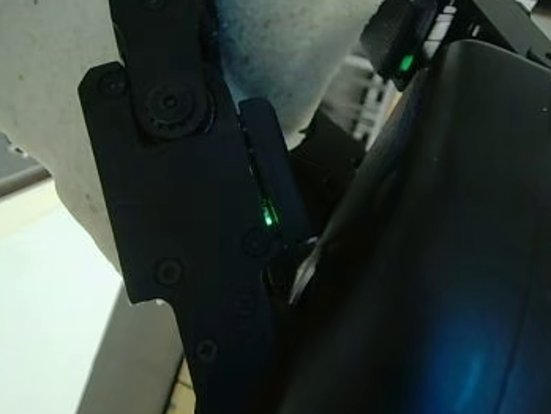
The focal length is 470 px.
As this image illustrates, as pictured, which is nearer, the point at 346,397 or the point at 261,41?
the point at 346,397

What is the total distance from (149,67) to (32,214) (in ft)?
0.426

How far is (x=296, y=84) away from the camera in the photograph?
0.095 metres

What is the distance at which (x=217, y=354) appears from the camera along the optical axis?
73 millimetres

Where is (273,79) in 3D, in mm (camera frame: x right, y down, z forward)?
(0, -26, 95)

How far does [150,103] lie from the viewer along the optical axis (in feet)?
0.244

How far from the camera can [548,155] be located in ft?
0.207

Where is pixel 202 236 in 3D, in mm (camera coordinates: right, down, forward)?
(-11, 4, 74)

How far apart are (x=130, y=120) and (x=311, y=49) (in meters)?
0.038

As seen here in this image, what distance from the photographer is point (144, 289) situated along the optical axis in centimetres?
7.4

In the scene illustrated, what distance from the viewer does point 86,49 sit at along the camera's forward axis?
4.00 inches

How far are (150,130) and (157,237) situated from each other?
0.017 meters

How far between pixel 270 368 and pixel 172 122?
3.9 cm

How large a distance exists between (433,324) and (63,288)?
0.515m

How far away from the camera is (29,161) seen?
0.177 meters

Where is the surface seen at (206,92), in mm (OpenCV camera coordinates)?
(-11, -18, 75)

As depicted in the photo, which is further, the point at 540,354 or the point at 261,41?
the point at 261,41

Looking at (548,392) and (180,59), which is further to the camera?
(180,59)

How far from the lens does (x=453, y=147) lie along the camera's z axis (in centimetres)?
6.1

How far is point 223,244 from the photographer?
74 millimetres

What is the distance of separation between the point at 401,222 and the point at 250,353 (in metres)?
0.030
